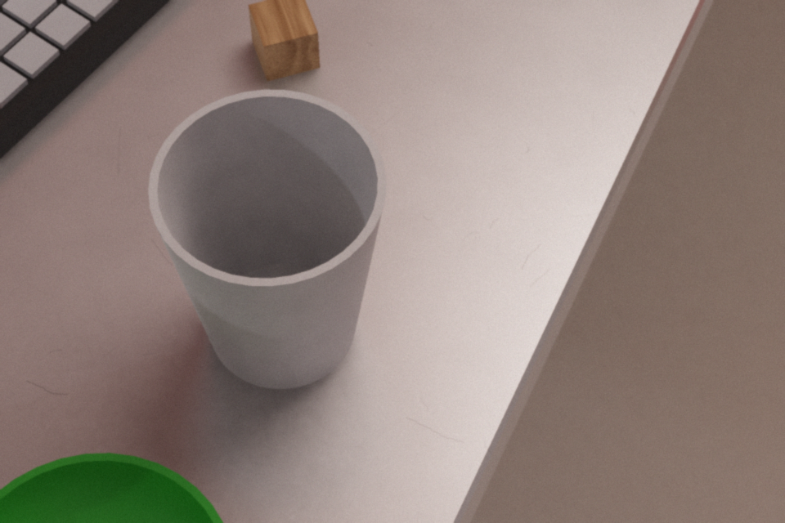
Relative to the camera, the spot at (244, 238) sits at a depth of 25.4 in.
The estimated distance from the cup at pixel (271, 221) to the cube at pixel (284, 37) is 3.7 in.
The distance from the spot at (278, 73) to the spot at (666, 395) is 41.2 in.
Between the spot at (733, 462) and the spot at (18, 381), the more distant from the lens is the spot at (733, 462).
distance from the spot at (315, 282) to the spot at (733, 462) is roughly 45.8 in
